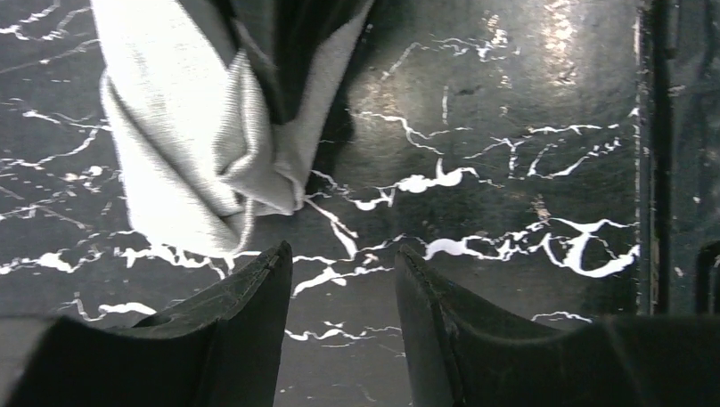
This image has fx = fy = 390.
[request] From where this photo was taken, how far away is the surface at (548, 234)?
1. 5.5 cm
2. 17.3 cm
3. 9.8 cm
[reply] 2
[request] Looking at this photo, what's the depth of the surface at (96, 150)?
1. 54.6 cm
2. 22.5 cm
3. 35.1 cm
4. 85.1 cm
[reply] 2
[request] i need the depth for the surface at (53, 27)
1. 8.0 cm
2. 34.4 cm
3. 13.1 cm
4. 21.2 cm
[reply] 4
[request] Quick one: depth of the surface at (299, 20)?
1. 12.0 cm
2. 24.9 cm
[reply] 1
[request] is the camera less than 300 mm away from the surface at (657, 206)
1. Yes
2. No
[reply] 1
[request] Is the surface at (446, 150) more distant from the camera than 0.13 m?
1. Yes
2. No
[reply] 1
